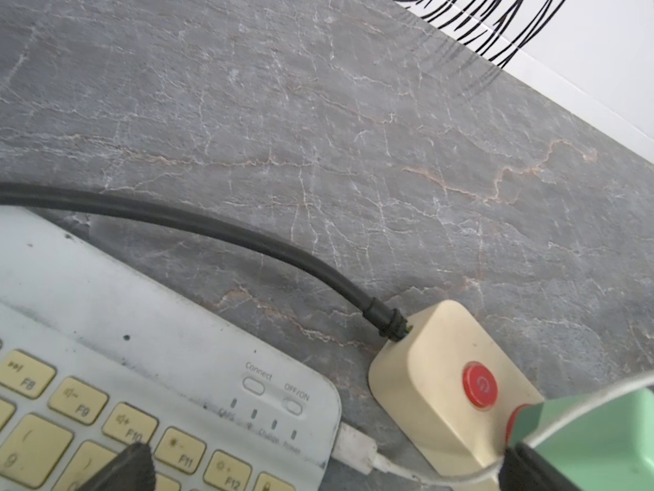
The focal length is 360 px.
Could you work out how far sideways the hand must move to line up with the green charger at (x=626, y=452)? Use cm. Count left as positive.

-8.1

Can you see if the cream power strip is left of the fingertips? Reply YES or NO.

NO

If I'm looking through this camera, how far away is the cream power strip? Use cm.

13.8

